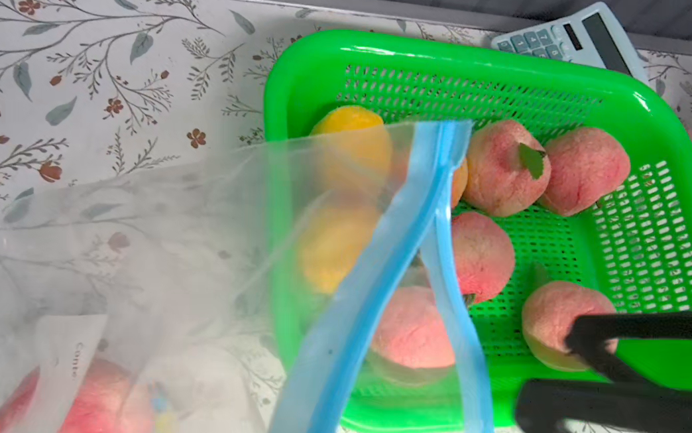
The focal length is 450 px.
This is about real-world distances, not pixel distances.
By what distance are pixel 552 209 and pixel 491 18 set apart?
9.55 inches

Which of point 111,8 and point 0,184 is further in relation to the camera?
point 111,8

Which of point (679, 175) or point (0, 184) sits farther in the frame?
point (679, 175)

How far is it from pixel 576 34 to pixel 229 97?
0.394 meters

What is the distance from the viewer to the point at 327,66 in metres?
0.342

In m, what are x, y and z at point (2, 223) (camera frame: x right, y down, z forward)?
(-0.247, 0.004, 0.298)

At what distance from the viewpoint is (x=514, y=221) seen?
454 millimetres

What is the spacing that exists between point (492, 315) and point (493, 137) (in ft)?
0.472

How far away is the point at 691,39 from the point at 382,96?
1.875 ft

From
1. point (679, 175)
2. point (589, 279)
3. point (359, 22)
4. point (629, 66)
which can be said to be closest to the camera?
point (679, 175)

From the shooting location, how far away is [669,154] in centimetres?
43.4

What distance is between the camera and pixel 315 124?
344 mm

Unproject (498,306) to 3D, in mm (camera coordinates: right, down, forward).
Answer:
(136, 78, 414)

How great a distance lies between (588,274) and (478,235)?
0.602 ft

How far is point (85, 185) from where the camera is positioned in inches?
13.20

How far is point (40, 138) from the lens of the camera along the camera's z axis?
0.339 metres

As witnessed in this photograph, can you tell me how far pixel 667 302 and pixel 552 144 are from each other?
0.532ft

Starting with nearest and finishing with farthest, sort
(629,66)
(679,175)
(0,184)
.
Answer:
(0,184), (679,175), (629,66)

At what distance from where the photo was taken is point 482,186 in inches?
15.42

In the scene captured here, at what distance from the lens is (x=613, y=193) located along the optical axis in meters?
0.461

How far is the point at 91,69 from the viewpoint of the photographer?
14.83 inches

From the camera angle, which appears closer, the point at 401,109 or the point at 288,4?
the point at 401,109

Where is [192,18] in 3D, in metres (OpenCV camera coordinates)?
(-0.145, -0.169, 0.430)
